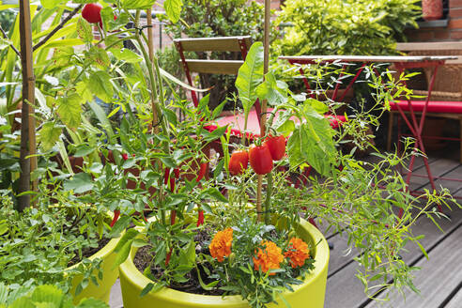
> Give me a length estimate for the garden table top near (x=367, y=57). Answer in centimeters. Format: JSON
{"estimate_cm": 75.0}
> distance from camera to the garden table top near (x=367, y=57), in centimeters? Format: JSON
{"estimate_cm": 264.3}
